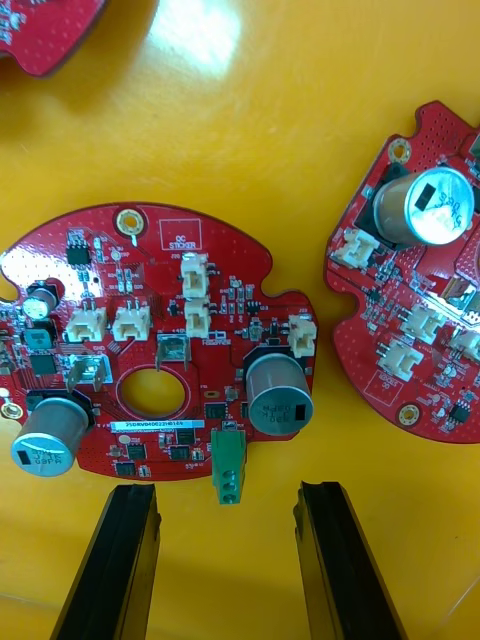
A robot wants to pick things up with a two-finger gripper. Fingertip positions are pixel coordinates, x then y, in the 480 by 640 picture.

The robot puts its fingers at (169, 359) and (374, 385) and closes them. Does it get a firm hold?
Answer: Yes

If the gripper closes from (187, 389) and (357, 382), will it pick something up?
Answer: Yes

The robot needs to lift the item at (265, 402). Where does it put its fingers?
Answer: [[172, 356], [372, 386]]

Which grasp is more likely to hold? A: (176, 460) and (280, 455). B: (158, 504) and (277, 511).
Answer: A

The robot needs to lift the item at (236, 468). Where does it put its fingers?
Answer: [[176, 456], [277, 459]]

